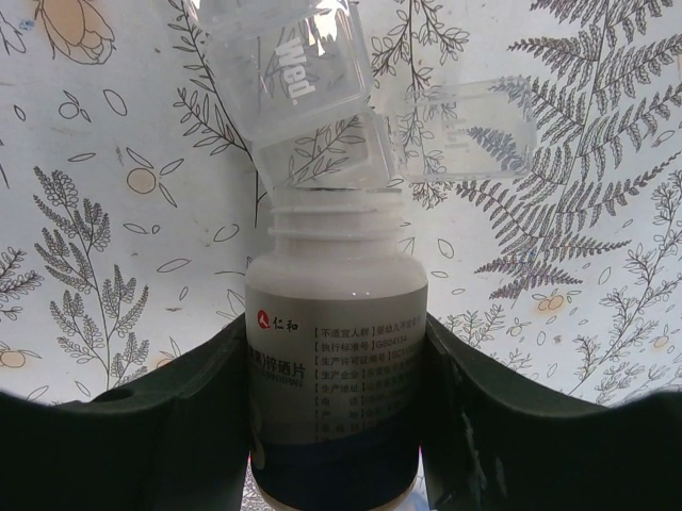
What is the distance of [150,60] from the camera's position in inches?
4.77

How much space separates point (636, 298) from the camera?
0.220 metres

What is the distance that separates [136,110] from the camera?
128 mm

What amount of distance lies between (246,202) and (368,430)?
89 mm

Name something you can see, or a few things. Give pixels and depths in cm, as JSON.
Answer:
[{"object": "white uncapped pill bottle", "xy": [333, 320], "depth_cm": 9.5}, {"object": "containers", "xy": [304, 80], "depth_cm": 11.0}]

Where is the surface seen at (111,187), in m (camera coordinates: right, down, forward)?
(-0.077, -0.024, 0.139)

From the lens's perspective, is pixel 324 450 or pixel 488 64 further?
pixel 488 64

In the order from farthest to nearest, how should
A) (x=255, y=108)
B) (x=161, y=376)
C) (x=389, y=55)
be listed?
(x=389, y=55) → (x=255, y=108) → (x=161, y=376)

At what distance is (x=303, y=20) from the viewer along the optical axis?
0.338 ft

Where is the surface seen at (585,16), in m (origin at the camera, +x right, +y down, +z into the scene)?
(0.081, -0.081, 0.137)

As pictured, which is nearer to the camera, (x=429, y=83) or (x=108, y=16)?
(x=108, y=16)

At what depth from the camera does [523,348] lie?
225 millimetres

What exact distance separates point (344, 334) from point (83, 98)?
0.345 feet

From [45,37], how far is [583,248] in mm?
217

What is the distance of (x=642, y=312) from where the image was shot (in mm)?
227

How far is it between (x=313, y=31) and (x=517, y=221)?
0.117 meters

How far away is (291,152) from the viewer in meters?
0.144

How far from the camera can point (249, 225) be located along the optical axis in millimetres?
156
